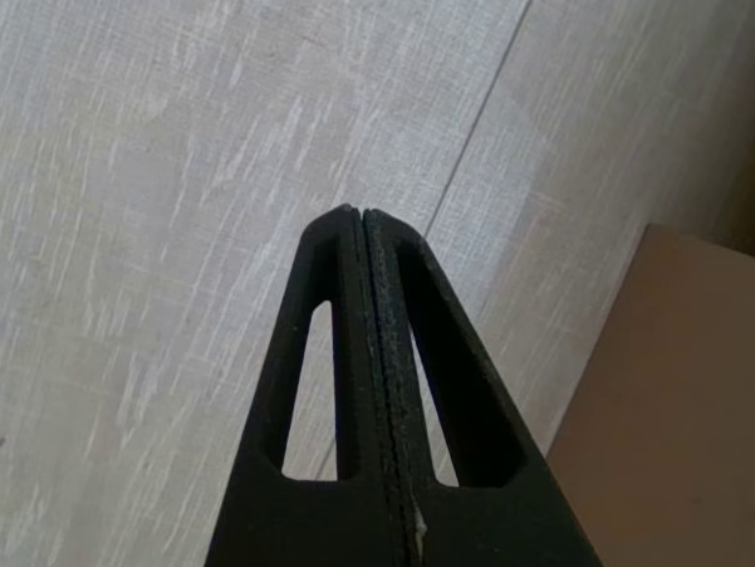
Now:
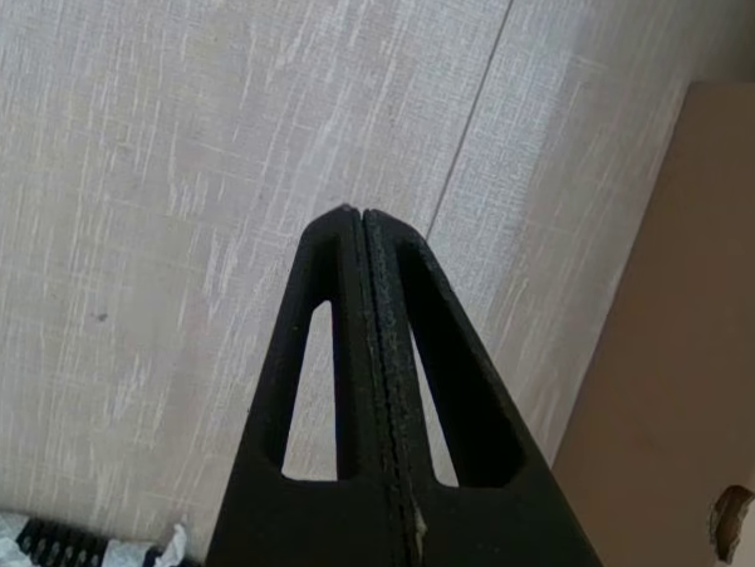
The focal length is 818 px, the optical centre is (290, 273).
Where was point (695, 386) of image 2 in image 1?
[639, 562]
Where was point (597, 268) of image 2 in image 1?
[539, 408]
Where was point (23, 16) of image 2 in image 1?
out of view
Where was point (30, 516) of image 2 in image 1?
out of view
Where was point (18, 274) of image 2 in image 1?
out of view
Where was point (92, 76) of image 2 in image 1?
[4, 180]
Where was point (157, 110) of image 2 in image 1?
[77, 222]
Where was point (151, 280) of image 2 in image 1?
[57, 406]
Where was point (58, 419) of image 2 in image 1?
out of view
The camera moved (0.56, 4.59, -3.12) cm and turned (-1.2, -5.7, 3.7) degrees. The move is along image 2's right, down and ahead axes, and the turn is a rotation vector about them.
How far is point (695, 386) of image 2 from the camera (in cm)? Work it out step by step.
In image 1: (639, 562)
Lens distortion: small
Without the rotation = (639, 562) rotated by (1.2, 5.7, -3.7) degrees = (755, 530)
Disparity in y = 530 − 386 = 144 px
Pixels from centre = 530 − 273 = 257 px
Depth = (focal length × move down − pixels from centre × move ahead) / disparity = (818 × 4.59 − 257 × (-3.12)) / 144 = (3754.62 − (-801.84)) / 144 = 4556.46 / 144 = 31.6 cm
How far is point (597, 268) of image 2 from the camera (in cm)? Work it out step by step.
In image 1: (539, 408)
Lens distortion: small
Without the rotation = (539, 408) rotated by (1.2, 5.7, -3.7) degrees = (638, 376)
Disparity in y = 376 − 268 = 108 px
Pixels from centre = 376 − 273 = 103 px
Depth = (focal length × move down − pixels from centre × move ahead) / disparity = (818 × 4.59 − 103 × (-3.12)) / 108 = (3754.62 − (-321.36)) / 108 = 4075.98 / 108 = 37.7 cm
